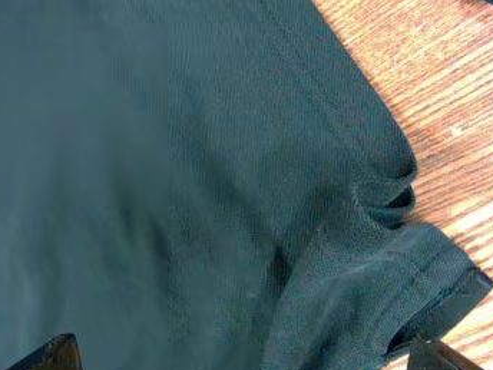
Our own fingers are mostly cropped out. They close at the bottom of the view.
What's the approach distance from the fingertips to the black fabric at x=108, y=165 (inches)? 4.3 in or so.
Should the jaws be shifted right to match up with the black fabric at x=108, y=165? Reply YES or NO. NO
